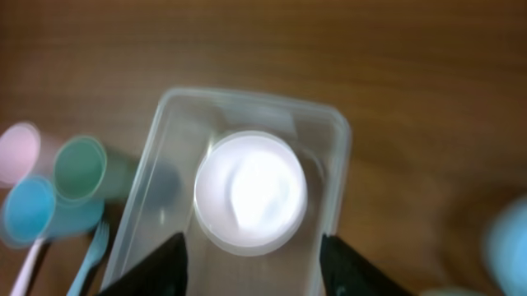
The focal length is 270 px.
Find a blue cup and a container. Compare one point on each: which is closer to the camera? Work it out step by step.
Blue cup: at (35, 217), depth ≈ 32.8 cm
Container: at (200, 114), depth ≈ 29.5 cm
Depths: 29.5 < 32.8
Closer: container
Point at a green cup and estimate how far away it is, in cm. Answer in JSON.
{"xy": [94, 169], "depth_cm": 33.6}
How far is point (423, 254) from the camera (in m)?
0.269
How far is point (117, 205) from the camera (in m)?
0.374
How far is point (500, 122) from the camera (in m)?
0.279
